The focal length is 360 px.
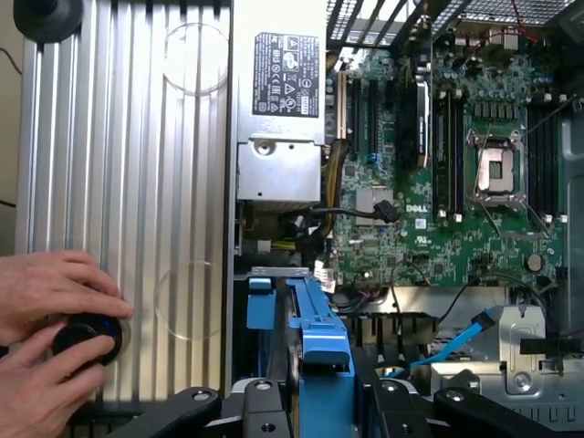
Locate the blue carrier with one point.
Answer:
(316, 342)

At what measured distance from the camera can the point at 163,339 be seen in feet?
1.390

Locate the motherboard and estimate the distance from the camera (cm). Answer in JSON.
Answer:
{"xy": [438, 220], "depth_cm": 43.3}

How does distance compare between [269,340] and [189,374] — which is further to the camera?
[189,374]

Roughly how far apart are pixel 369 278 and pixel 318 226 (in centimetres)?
11.3

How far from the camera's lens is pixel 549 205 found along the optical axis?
0.441 m

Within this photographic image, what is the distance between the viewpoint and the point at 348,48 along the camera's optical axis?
0.433 metres

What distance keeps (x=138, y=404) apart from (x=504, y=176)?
1.698ft

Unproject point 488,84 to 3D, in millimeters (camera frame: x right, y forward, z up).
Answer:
(246, 443, 173)

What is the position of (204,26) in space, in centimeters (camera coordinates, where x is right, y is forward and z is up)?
(-10.7, 44.0, 24.4)

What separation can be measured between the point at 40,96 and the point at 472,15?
0.510 m

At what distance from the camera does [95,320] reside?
0.377 meters

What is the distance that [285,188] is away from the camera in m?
0.271

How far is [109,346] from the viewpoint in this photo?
370 millimetres

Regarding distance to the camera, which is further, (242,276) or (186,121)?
(186,121)

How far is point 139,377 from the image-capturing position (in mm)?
419

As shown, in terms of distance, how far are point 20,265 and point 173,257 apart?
149mm

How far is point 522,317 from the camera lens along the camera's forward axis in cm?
35.2

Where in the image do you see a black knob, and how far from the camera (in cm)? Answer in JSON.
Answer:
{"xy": [88, 335], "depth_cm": 36.7}

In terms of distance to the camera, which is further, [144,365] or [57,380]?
[144,365]
